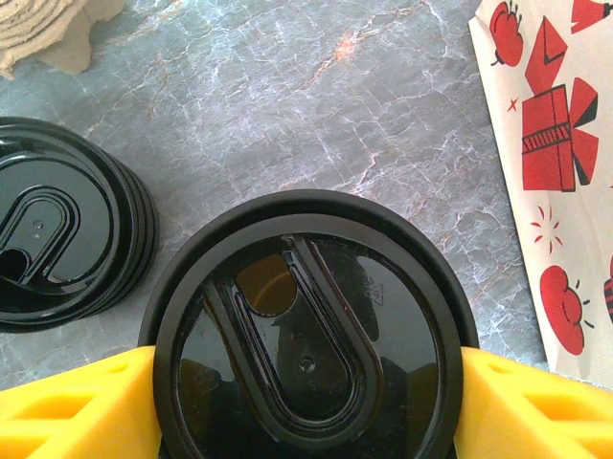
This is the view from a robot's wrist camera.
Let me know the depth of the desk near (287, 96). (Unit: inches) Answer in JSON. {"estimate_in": 9.0}
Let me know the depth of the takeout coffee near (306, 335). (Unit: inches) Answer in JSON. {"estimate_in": 3.5}
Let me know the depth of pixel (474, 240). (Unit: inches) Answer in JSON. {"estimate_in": 8.3}
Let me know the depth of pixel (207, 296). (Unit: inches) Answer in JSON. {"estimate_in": 3.5}
